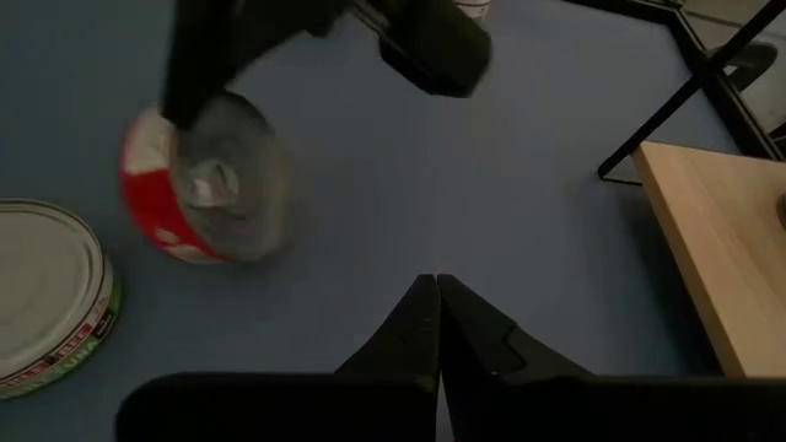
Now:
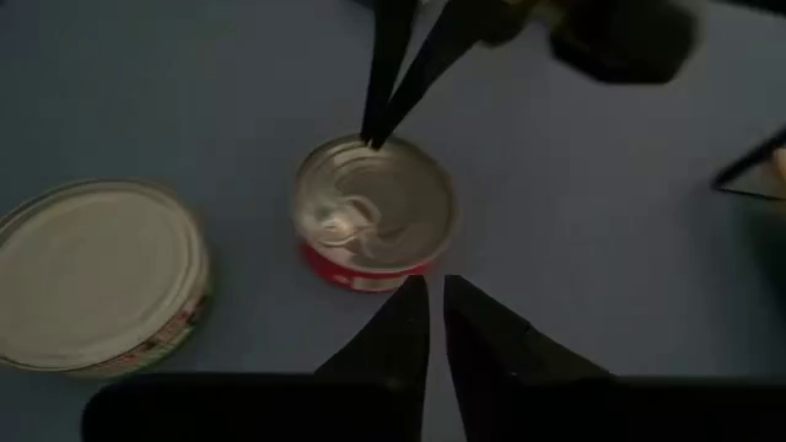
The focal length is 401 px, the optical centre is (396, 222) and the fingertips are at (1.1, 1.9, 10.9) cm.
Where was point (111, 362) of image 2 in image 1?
[8, 380]
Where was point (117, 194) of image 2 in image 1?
[12, 215]
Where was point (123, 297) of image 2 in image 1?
[19, 316]
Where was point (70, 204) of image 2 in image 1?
out of view
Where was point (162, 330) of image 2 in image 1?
[63, 345]
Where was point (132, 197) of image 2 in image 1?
[26, 217]
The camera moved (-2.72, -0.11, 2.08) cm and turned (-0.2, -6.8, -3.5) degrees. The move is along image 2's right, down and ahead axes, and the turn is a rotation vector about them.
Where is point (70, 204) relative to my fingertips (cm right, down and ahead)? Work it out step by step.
In image 1: out of view, so can't triangulate
Depth by eye ≈ 17.4 cm
Right of the camera ≈ -14.4 cm
Down from the camera ≈ -0.8 cm
From the fingertips = (right, down, depth) - fingertips = (-14.4, -0.8, 17.4) - (1.1, 1.9, 10.9) = (-15.5, -2.7, 6.5) cm
Is that point where the fingertips would close? no
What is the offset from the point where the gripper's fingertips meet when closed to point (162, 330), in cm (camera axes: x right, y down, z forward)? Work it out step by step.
In image 1: (63, 345)
Lens distortion: small, but the point shifts too little to triangulate reliably
Depth by eye ≈ 16.0 cm
Right of the camera ≈ -9.5 cm
Down from the camera ≈ 4.4 cm
From the fingertips = (right, down, depth) - fingertips = (-9.5, 4.4, 16.0) - (1.1, 1.9, 10.9) = (-10.6, 2.5, 5.1) cm
Is that point where the fingertips would close? no
